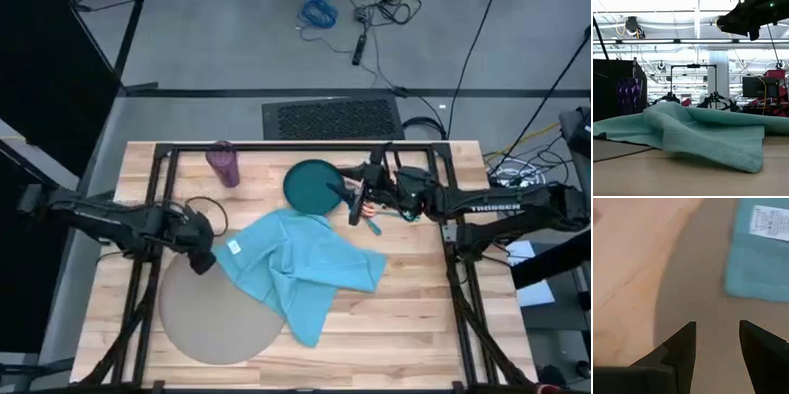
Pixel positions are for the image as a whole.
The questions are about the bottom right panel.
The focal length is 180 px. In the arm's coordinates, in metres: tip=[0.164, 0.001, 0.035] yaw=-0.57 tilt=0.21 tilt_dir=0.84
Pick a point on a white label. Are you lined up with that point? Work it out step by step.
White label: pixel (778, 222)
Spot straight below the gripper: (712, 311)
Gap right in the image ≈ 0.055 m
Gap up in the image ≈ 0.076 m
Image right, in the arm's axes = (cos(yaw), sin(yaw)) = (cos(-0.57), sin(-0.57)) = (0.842, -0.540)
Image up, in the arm's axes = (-sin(yaw), cos(yaw)) = (0.540, 0.842)
Move = gap right · image right + gap up · image up = 0.055 · (0.842, -0.540) + 0.076 · (0.540, 0.842) = (0.087, 0.034) m
Goal = tip + move = (0.164, 0.001) + (0.087, 0.034) = (0.251, 0.035) m
Distance to move = √(0.087² + 0.034²) = 0.093 m
Lined up (within 0.02 m)? 0.093 ≥ 0.02, so no
